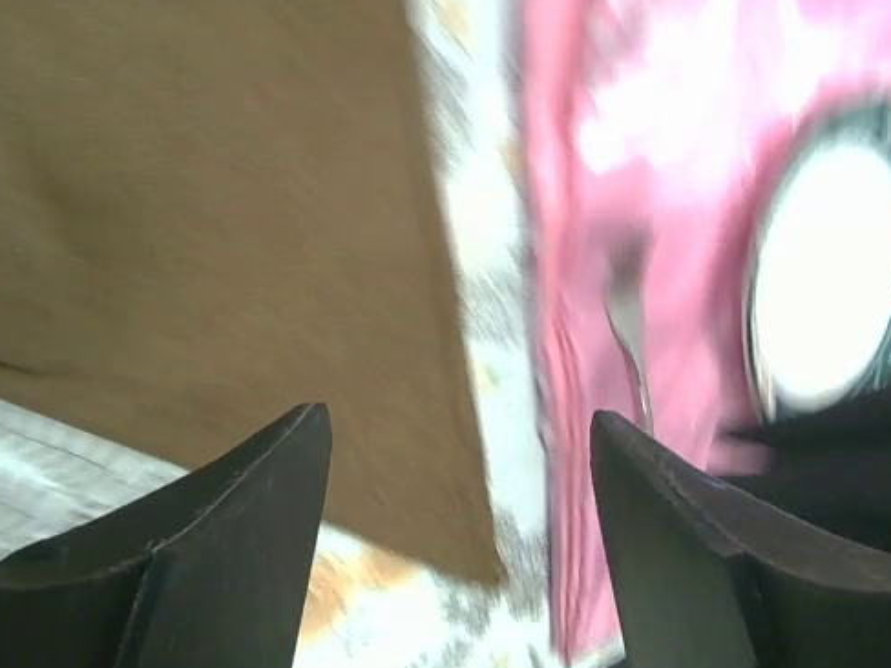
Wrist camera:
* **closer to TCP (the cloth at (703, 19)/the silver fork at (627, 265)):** The silver fork
